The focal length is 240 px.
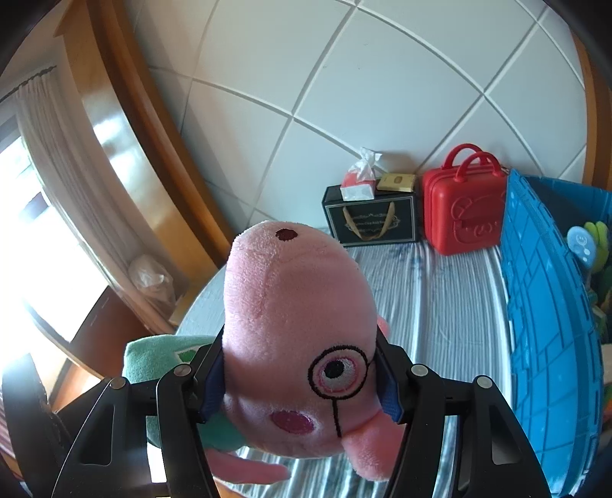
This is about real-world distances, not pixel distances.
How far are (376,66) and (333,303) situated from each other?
686mm

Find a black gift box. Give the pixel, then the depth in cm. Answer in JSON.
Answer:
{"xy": [373, 220], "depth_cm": 67.3}

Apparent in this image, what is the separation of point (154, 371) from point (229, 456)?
0.201 ft

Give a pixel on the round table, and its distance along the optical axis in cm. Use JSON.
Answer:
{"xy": [439, 306], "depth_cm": 50.6}

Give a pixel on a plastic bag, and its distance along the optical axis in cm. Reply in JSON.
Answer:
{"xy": [149, 276], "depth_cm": 128.3}

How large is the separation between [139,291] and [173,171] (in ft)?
3.168

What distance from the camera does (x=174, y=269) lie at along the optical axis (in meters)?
1.413

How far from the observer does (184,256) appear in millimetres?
1102

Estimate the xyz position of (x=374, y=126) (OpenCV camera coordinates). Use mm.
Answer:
(215, -397, 591)

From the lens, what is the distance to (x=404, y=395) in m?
0.065

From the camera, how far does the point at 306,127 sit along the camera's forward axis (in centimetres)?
65.6

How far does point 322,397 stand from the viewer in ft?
0.260

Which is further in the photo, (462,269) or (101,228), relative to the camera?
(101,228)

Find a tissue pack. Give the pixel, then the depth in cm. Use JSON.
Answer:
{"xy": [359, 179], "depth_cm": 59.6}

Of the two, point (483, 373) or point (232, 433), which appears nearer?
point (232, 433)

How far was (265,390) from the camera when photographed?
0.081 m

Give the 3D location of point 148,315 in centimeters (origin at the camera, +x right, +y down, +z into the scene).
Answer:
(-108.4, 37.9, 139.4)

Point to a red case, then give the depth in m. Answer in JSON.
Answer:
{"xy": [464, 214], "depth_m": 0.482}

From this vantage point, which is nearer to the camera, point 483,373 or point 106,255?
point 483,373

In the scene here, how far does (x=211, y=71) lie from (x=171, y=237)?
77.7 centimetres

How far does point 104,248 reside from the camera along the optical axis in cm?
111.4

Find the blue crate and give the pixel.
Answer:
(542,326)

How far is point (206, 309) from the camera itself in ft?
2.589
